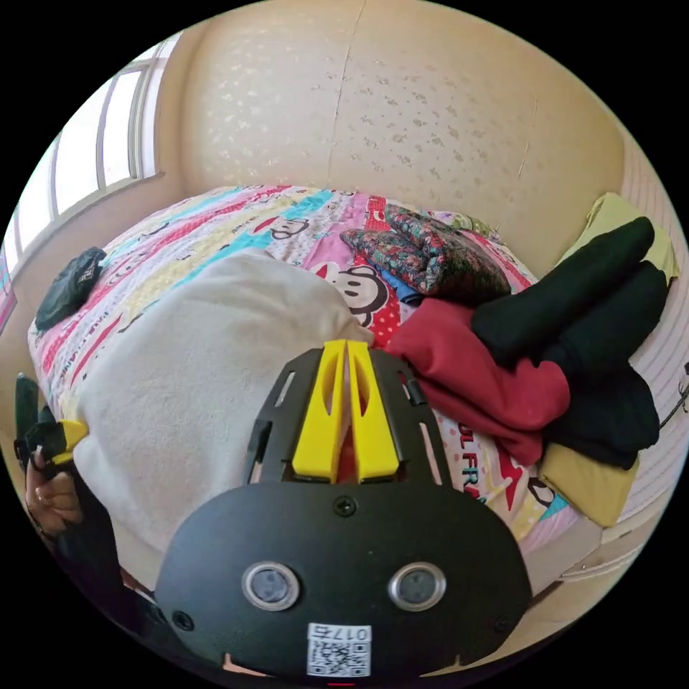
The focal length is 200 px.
closer one (the surface at column 481, row 369, the surface at column 372, row 322):
surface at column 481, row 369
the surface at column 337, row 246 camera distance (meters):
0.459
the surface at column 434, row 367 depth estimate (meters):
0.184
the surface at column 424, row 286 distance from lens (meters):
0.277
the surface at column 336, row 235 camera range (meters):
0.505
range to the surface at column 198, row 207 (meters):
0.699
the surface at column 434, row 367 to the surface at column 336, row 235 dist (meters):
0.479
